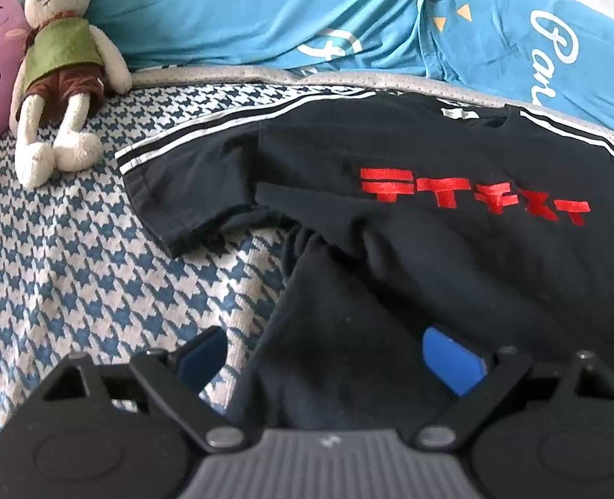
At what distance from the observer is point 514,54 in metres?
0.333

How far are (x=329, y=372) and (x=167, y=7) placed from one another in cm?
45.3

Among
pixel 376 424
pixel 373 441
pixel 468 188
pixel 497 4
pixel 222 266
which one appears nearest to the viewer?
pixel 373 441

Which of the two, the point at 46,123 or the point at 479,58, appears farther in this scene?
the point at 479,58

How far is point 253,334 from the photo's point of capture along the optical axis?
19.1 centimetres

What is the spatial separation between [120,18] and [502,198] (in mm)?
503

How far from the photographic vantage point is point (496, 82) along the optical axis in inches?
14.09

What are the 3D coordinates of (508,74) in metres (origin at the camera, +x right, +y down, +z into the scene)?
(0.244, -0.216, 0.350)

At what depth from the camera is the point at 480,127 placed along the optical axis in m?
0.302

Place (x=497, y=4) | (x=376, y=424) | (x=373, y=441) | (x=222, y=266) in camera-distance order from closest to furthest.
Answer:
(x=373, y=441), (x=376, y=424), (x=222, y=266), (x=497, y=4)

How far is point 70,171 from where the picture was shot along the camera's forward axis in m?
0.282

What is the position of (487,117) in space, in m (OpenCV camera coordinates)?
(0.185, -0.138, 0.320)

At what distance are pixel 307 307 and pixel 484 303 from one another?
10.1 cm

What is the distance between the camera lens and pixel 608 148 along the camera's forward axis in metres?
0.304

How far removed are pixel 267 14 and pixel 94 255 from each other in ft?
1.061

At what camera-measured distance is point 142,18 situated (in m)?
0.361

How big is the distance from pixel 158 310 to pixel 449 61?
395mm

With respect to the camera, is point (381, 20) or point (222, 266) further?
point (381, 20)

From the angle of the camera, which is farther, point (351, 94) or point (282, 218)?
point (351, 94)

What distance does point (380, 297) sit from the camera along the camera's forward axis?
196mm

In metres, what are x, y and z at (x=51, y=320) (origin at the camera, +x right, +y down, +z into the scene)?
(-0.175, 0.048, 0.195)

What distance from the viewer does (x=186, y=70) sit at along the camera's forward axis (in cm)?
38.2

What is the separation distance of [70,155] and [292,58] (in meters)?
0.268
